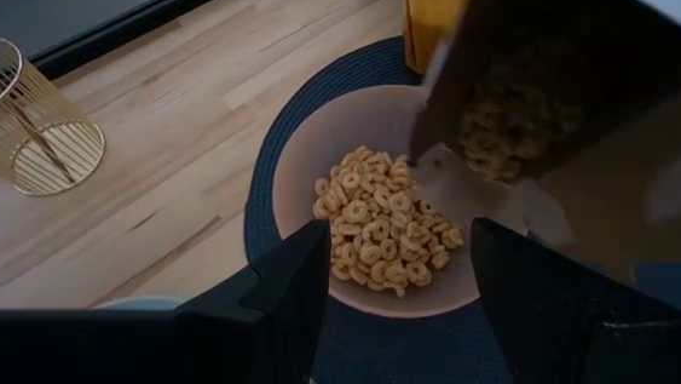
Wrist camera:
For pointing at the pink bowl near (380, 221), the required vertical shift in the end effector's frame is down.
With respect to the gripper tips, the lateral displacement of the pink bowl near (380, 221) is 4 millimetres to the left.
